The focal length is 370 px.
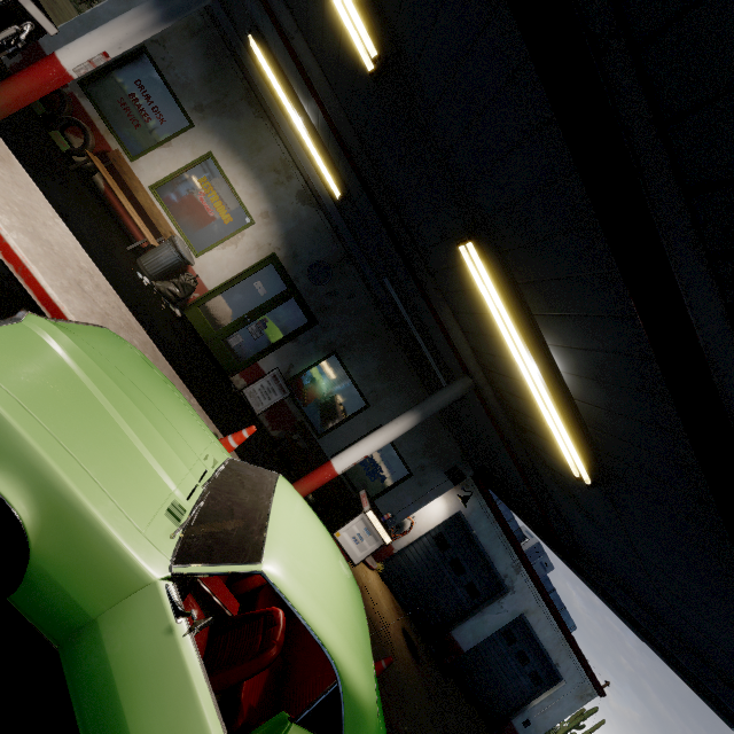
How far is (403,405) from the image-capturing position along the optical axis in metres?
9.67

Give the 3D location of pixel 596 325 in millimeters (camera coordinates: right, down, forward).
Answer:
(1729, -315, 2760)

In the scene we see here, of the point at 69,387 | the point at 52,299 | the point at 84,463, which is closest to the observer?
the point at 84,463

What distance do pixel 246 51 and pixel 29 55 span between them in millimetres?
4264

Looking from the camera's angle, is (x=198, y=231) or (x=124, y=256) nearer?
(x=124, y=256)

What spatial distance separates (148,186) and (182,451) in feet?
24.6

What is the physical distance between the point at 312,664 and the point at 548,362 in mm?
3618

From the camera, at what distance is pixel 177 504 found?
2.63 m

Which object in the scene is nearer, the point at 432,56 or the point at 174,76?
the point at 432,56

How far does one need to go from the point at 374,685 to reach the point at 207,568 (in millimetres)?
1756

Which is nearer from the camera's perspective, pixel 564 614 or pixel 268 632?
pixel 268 632

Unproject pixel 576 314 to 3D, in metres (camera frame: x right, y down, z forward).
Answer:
(1.66, -0.41, 2.91)

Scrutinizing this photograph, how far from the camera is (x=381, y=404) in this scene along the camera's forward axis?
9578mm

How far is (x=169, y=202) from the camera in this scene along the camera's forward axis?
8180mm

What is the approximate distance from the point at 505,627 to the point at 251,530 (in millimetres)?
13731

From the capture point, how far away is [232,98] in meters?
8.01

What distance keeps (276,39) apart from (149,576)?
715 cm

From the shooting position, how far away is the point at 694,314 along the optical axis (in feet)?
5.92

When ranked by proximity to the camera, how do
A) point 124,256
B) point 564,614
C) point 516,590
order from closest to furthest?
point 124,256 < point 516,590 < point 564,614

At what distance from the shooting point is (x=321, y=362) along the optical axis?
9234 mm

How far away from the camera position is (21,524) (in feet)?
6.03

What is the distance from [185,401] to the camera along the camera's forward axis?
12.2 feet

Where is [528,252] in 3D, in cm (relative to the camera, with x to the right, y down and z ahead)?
(132, -94, 302)
